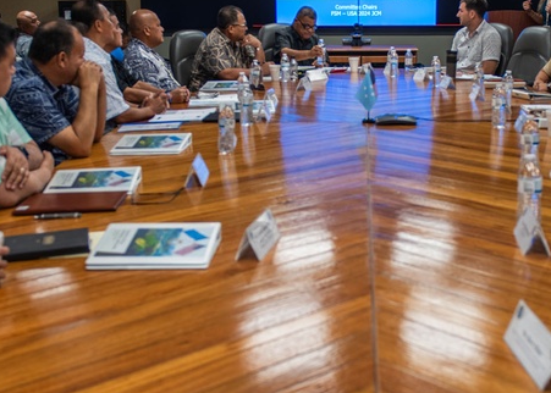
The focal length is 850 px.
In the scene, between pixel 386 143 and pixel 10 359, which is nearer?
pixel 10 359

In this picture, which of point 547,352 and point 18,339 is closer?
point 547,352

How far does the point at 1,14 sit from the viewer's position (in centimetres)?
1104

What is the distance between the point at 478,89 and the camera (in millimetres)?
5225

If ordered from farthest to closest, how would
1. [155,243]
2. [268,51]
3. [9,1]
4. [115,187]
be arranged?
[9,1]
[268,51]
[115,187]
[155,243]

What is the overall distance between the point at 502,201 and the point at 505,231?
1.08 ft

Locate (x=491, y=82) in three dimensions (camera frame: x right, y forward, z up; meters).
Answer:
(1.52, 5.87, 0.80)

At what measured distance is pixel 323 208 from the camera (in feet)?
8.10

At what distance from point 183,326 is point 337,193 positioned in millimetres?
1120

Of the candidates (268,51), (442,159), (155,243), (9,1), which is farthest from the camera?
(9,1)

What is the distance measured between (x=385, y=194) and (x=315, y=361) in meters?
1.25

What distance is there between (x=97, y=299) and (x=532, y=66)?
580cm

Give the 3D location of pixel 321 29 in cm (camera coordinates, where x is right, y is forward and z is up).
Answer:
(60, 1080, 213)

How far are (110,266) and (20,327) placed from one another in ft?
1.16

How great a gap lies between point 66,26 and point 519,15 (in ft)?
26.4

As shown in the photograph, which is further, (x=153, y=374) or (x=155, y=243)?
(x=155, y=243)

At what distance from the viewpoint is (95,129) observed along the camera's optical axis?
364cm

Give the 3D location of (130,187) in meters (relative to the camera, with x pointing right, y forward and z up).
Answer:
(-0.45, 2.68, 0.03)

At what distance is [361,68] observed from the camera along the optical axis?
281 inches

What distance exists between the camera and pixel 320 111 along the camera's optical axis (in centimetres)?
457

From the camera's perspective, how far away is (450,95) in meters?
5.28

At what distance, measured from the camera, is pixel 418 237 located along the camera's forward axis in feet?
7.07

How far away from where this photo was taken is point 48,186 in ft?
9.23
